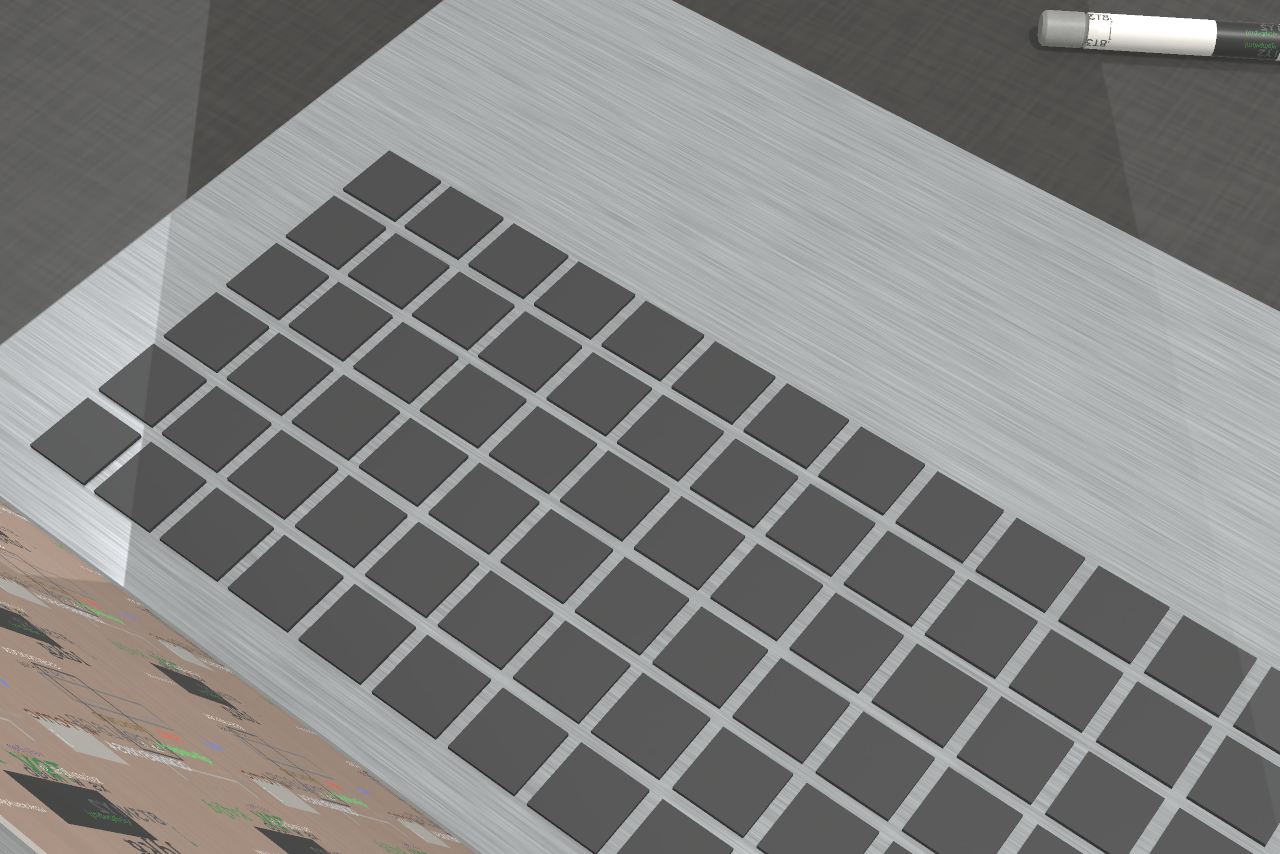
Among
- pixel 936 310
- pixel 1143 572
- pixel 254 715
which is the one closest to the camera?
pixel 254 715

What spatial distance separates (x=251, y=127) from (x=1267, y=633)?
10.48 inches

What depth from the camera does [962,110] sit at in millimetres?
488

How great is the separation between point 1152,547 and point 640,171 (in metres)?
0.148

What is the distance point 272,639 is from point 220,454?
47 millimetres

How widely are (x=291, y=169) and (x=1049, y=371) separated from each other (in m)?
0.180

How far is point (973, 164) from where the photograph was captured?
1.507 feet

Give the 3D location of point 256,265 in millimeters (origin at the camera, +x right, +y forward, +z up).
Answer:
(-86, 434, 36)

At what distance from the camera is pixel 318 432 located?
405 millimetres

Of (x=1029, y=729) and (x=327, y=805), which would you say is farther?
(x=1029, y=729)

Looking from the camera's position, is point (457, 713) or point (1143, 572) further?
point (1143, 572)

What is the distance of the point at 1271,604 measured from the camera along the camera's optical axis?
15.16 inches

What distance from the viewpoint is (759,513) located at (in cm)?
39.5

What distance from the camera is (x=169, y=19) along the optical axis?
0.503 m

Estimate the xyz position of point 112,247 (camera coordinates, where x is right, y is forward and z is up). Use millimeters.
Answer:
(-123, 454, 42)

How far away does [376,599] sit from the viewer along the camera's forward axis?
1.247 feet

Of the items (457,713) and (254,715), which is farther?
(457,713)

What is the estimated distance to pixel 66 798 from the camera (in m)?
0.189

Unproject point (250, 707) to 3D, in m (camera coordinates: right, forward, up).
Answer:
(-0.067, 0.332, -0.048)

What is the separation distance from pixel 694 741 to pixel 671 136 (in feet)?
0.533

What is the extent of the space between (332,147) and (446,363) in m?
0.074

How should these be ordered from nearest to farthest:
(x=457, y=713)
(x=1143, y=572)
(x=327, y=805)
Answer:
(x=327, y=805)
(x=457, y=713)
(x=1143, y=572)

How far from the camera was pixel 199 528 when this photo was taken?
390mm
